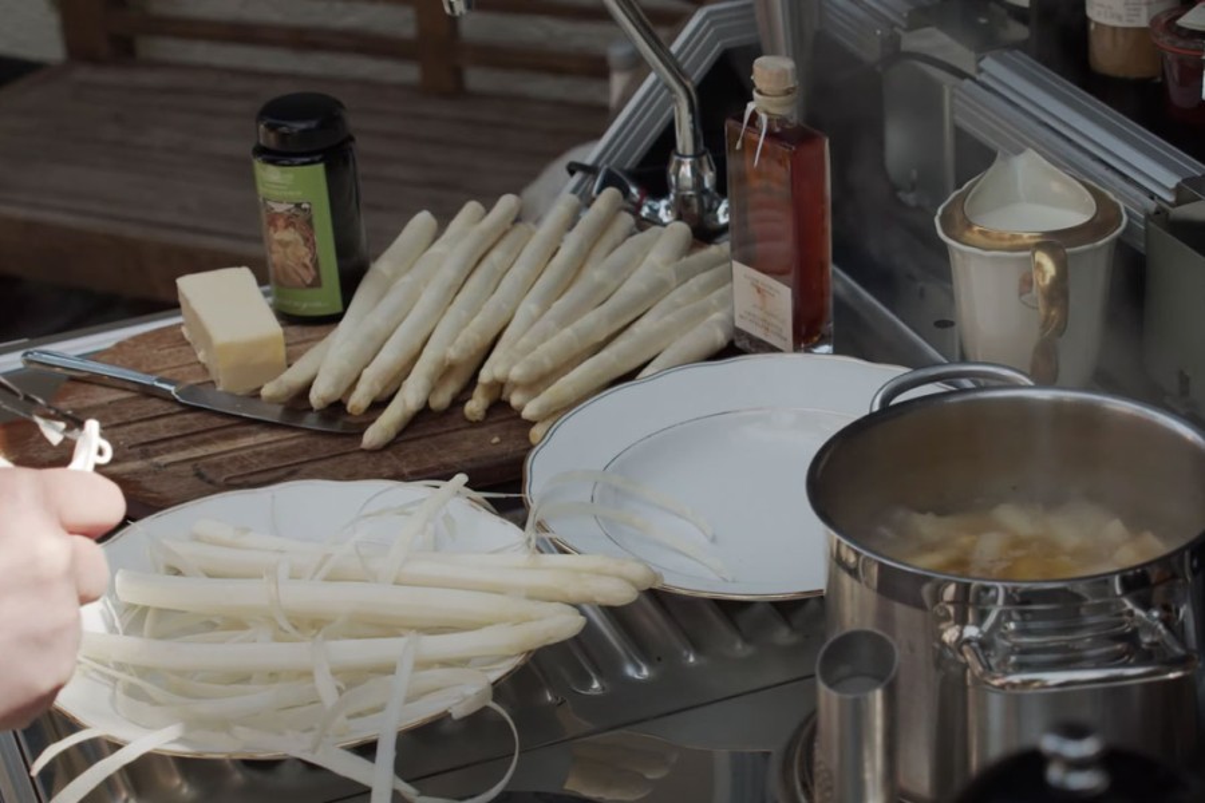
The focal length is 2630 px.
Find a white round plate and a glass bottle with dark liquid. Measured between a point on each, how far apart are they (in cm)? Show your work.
White round plate: at (280, 521), depth: about 123.4 cm
Glass bottle with dark liquid: at (779, 220), depth: about 131.9 cm
Offset in the image plane: about 28.1 cm
Depth offset = 131.9 - 123.4 = 8.5 cm
Straight-line distance = sqrt(offset in the image plane^2 + depth offset^2) = sqrt(28.1^2 + 8.5^2) = 29.4 cm
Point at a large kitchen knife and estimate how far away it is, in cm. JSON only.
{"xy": [193, 392], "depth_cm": 137.7}
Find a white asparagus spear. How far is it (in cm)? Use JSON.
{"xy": [332, 648], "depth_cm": 110.4}
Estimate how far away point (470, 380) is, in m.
1.384
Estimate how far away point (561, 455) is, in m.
1.250
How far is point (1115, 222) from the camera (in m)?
1.219
